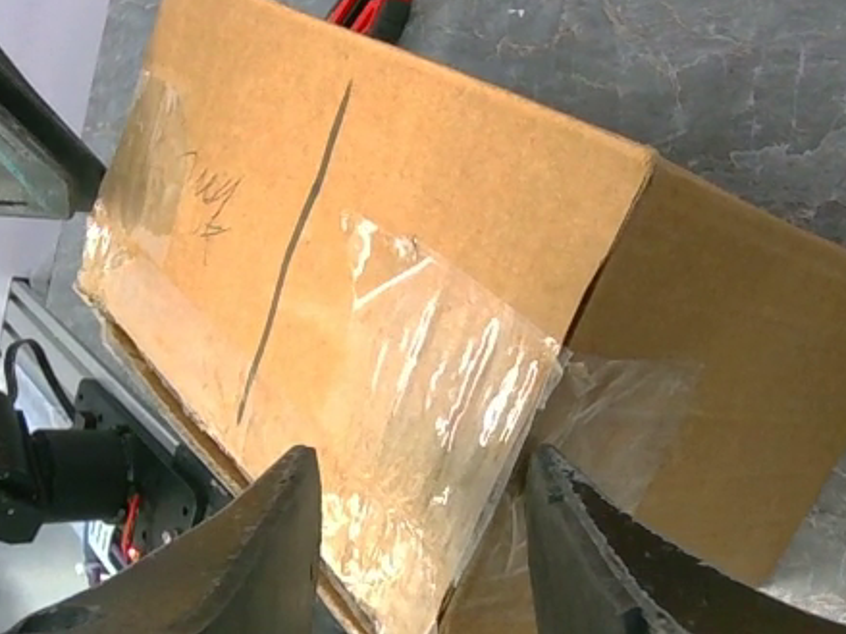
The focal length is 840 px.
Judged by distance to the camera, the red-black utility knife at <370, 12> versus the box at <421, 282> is farther.
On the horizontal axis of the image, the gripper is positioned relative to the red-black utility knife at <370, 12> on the right.
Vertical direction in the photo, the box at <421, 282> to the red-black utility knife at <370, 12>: up.
